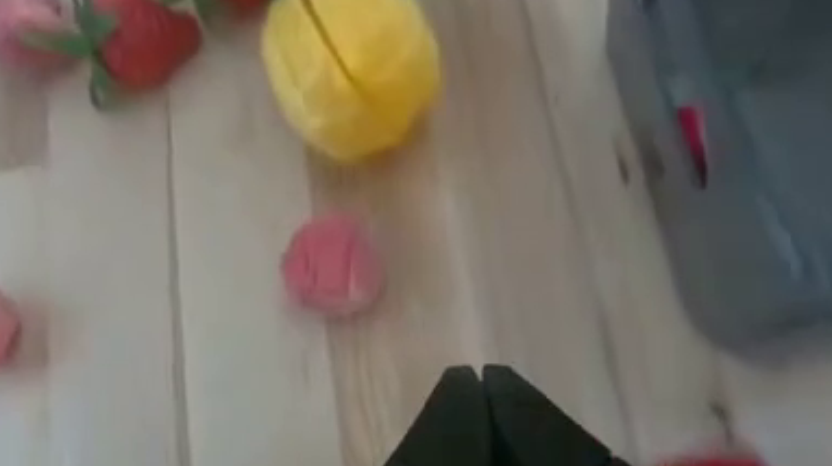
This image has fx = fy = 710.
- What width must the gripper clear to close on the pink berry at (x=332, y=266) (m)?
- It measures about 0.025 m.
